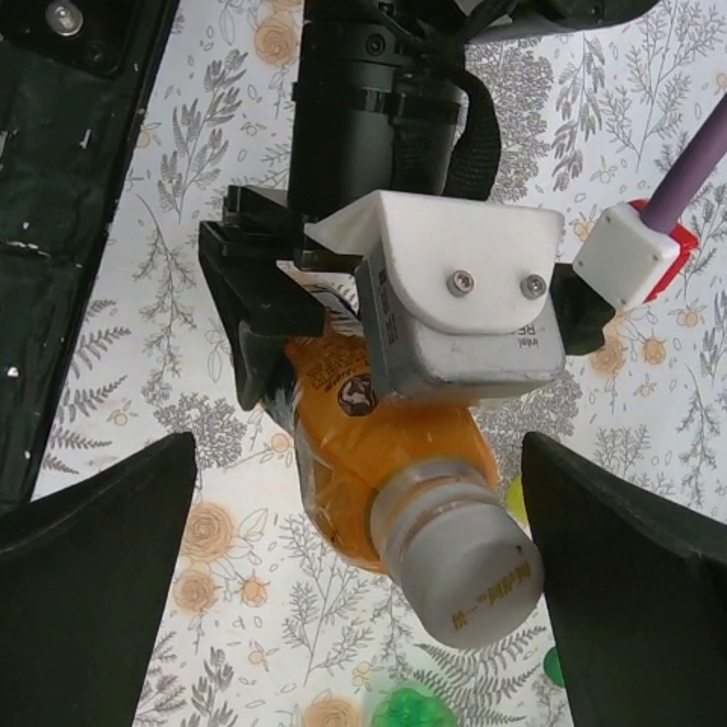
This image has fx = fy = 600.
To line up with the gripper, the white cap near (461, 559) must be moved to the left in this image.
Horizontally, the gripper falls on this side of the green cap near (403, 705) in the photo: left
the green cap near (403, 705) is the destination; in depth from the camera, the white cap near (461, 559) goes farther
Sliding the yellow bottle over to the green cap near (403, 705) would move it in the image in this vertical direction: down.
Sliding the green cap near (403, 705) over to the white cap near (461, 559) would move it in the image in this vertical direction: up.
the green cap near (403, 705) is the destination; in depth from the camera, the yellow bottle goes farther
